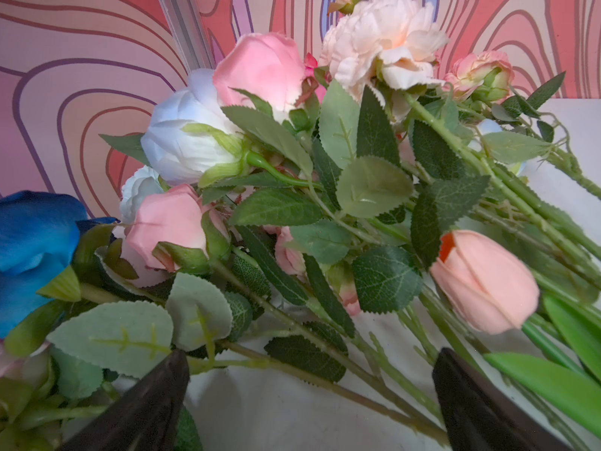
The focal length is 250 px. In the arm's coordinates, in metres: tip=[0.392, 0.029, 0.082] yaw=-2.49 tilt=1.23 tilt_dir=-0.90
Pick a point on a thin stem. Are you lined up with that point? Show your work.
Thin stem: pixel (333, 387)
Going straight down, the gripper lands at: (317, 407)
Offset right in the picture: about 0.010 m
Offset up in the picture: about 0.009 m
Picture right, in the arm's axes = (cos(yaw), sin(yaw)) = (cos(-2.49), sin(-2.49)) = (-0.795, -0.606)
Picture up, in the arm's axes = (-sin(yaw), cos(yaw)) = (0.606, -0.795)
Move = offset right * picture right + offset up * picture up = 0.010 * (-0.795, -0.606) + 0.009 * (0.606, -0.795) = (-0.002, -0.013) m
New position = tip + move = (0.392, 0.029) + (-0.002, -0.013) = (0.390, 0.016) m
Distance to move = sqrt((-0.002)^2 + (-0.013)^2) = 0.013 m
Lined up (within 0.02 m)? 0.013 < 0.02, so yes
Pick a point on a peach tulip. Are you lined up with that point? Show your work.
Peach tulip: pixel (486, 281)
Going straight down, the gripper lands at: (317, 407)
Offset right in the picture: about 0.073 m
Offset up in the picture: about 0.025 m
Picture right, in the arm's axes = (cos(yaw), sin(yaw)) = (cos(-2.49), sin(-2.49)) = (-0.795, -0.606)
Picture up, in the arm's axes = (-sin(yaw), cos(yaw)) = (0.606, -0.795)
Move = offset right * picture right + offset up * picture up = 0.073 * (-0.795, -0.606) + 0.025 * (0.606, -0.795) = (-0.043, -0.064) m
New position = tip + move = (0.392, 0.029) + (-0.043, -0.064) = (0.349, -0.035) m
Distance to move = sqrt((-0.043)^2 + (-0.064)^2) = 0.077 m
Lined up (within 0.02 m)? 0.077 >= 0.02, so no
